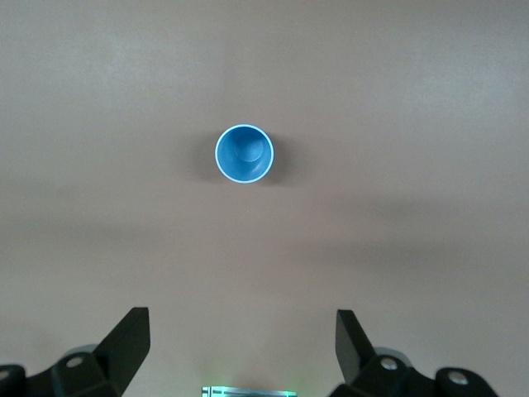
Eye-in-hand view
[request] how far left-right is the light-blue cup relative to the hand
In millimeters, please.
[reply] Left 21 mm
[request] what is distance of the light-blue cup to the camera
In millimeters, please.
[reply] 528 mm
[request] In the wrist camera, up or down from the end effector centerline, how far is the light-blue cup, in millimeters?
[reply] Up 100 mm
